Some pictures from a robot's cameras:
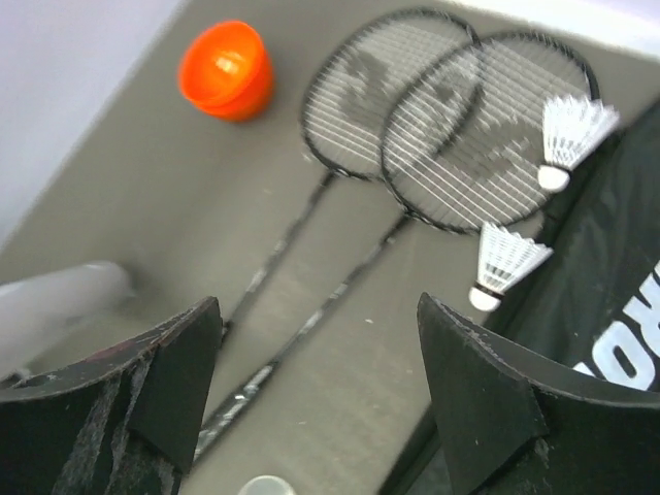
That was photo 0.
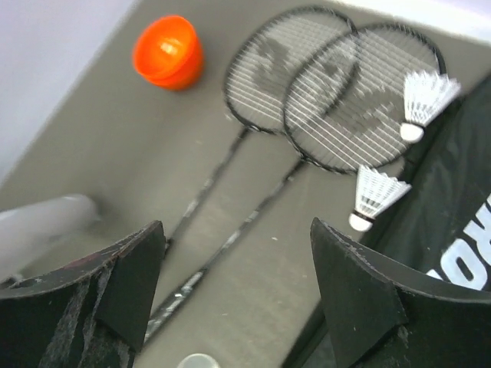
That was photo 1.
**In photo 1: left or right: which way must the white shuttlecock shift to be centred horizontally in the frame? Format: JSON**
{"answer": "left"}

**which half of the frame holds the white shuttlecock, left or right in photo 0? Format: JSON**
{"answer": "right"}

